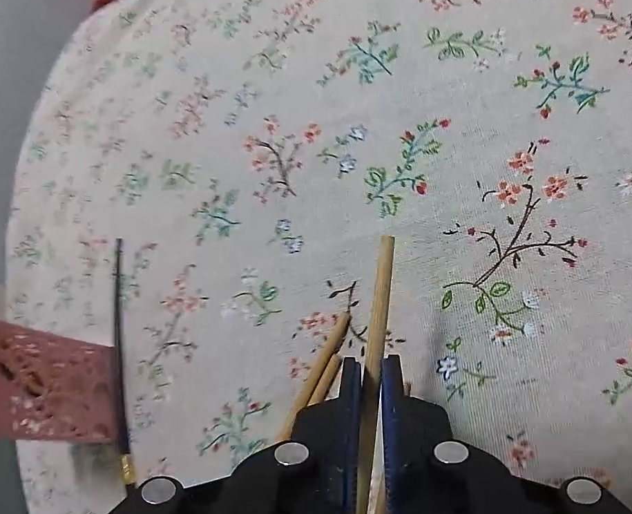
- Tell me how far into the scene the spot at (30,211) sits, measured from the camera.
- 40.8 centimeters.
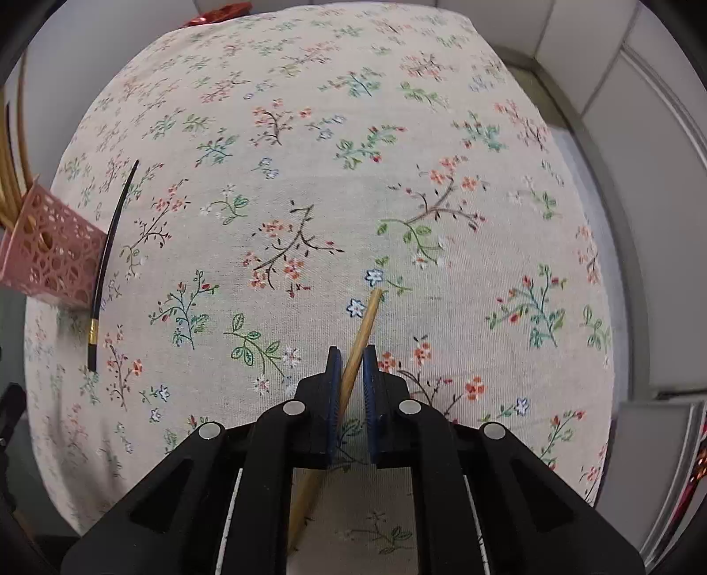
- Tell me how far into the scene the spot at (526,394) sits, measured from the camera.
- 11.1 centimeters.
